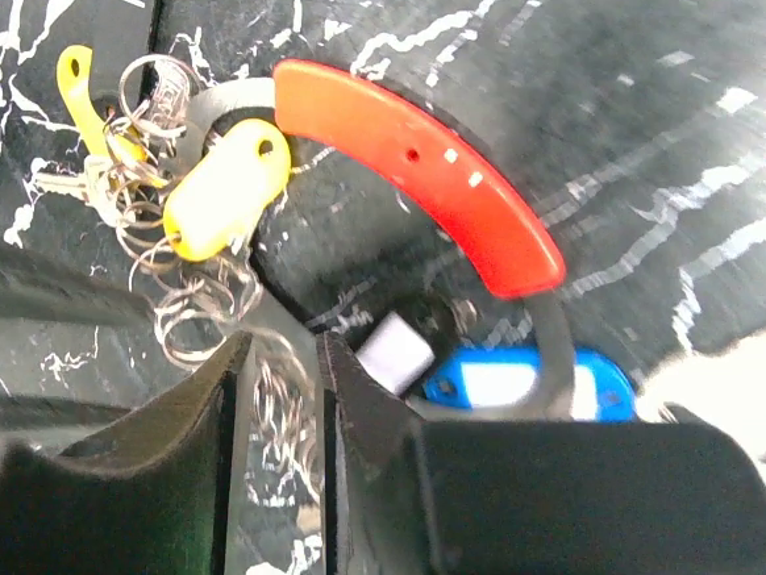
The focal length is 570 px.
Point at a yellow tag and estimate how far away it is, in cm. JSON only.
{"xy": [215, 204], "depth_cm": 15.6}
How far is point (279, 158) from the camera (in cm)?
15.0
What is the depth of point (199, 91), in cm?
16.2
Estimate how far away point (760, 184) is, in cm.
10.3
